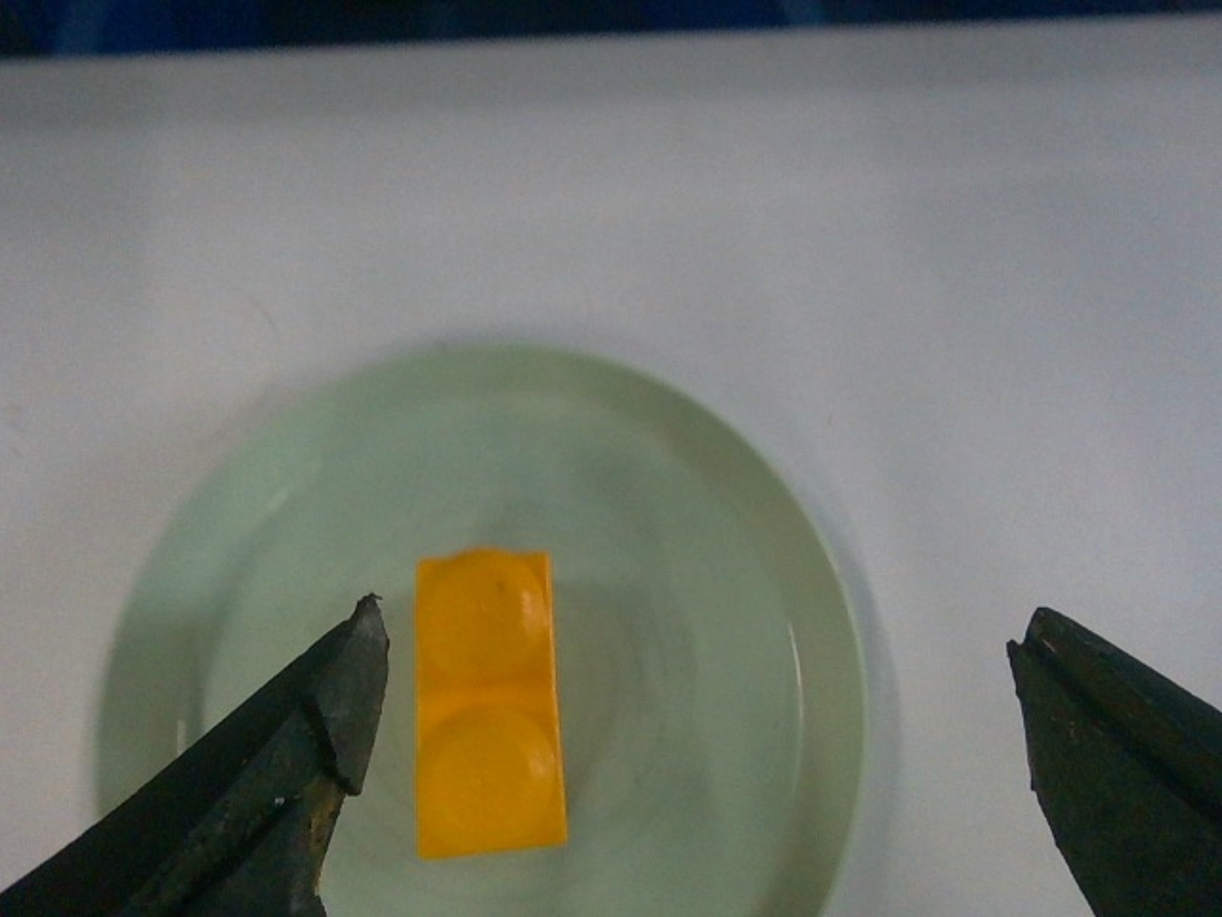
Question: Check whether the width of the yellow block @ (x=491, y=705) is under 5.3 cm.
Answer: yes

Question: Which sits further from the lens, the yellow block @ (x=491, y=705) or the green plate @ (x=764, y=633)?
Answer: the green plate

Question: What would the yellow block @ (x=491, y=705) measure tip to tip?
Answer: approx. 5.6 cm

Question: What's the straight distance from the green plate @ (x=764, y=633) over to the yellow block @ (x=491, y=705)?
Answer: approx. 8.4 cm

